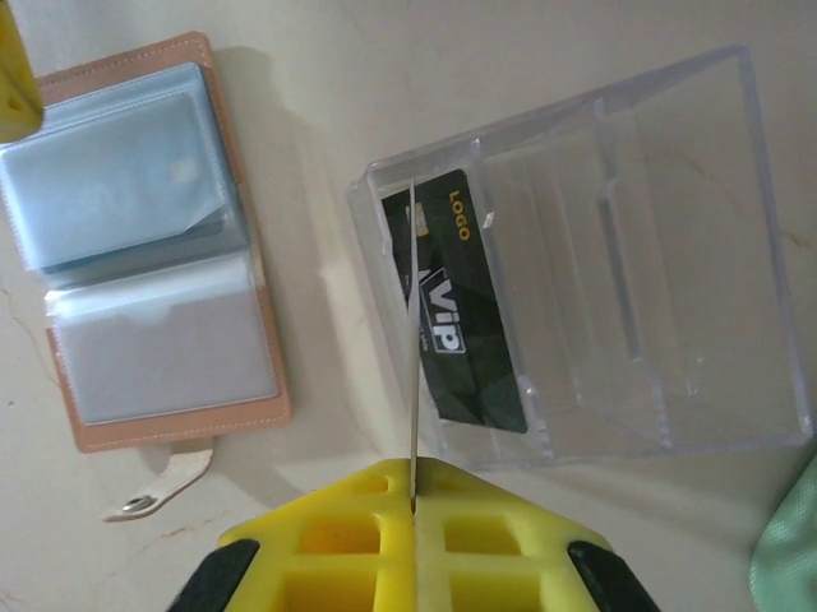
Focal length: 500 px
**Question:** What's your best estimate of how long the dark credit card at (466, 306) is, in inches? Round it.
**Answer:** 3

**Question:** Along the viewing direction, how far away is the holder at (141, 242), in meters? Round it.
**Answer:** 0.20

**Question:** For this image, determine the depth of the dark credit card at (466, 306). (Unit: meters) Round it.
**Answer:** 0.16

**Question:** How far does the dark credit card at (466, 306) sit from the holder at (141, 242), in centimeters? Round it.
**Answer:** 13

